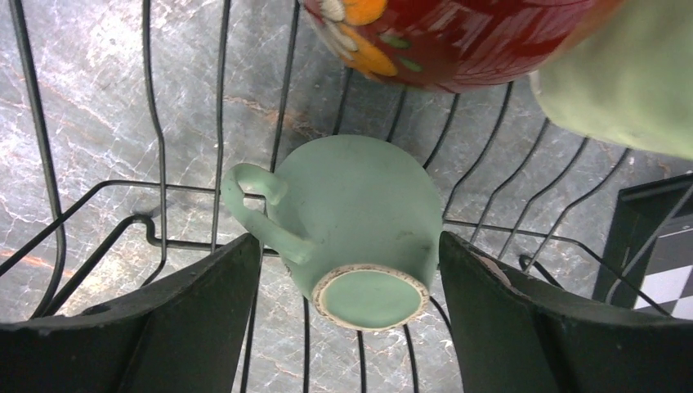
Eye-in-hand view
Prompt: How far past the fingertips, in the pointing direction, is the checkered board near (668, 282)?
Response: about 3.2 centimeters

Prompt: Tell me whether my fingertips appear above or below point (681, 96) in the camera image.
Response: below

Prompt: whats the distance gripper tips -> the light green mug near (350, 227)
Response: about 2.1 centimeters

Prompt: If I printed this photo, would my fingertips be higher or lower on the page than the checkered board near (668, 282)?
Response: higher

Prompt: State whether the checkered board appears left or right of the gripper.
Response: right

